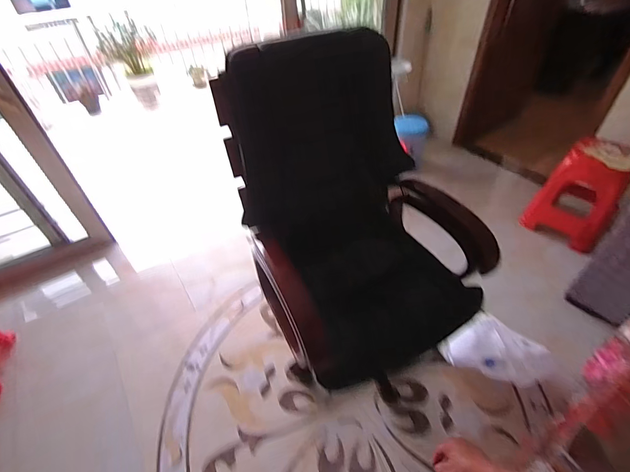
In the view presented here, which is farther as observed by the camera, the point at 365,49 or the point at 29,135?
the point at 29,135

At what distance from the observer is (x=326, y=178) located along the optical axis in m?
1.30

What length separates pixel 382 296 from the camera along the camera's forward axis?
1429 mm

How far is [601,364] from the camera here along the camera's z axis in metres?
1.29

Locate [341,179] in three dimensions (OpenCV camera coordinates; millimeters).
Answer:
(105, -228, 1319)

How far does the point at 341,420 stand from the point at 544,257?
4.371ft

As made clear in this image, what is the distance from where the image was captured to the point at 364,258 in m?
1.42

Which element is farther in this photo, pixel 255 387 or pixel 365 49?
pixel 255 387

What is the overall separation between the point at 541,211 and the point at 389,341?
1321mm

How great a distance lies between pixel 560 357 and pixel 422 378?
0.86 metres

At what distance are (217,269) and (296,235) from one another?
2.420 feet

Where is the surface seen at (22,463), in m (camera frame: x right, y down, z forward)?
(-1.109, 0.864, 1.247)

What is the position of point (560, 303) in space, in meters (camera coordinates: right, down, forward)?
(1.252, 0.345, 1.682)

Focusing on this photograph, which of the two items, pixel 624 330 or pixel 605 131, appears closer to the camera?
pixel 624 330

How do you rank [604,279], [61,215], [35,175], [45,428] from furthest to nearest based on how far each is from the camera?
[61,215]
[35,175]
[604,279]
[45,428]

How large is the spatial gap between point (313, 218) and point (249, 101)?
1.656 feet

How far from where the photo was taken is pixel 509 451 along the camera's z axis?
118.0 centimetres

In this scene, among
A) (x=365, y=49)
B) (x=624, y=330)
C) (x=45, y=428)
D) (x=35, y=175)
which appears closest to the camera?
(x=365, y=49)

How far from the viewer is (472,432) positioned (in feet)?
4.01

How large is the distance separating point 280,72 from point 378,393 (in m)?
1.23

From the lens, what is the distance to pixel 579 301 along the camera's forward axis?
5.288ft

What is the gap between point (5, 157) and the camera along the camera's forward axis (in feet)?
5.07

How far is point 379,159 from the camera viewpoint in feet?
4.27
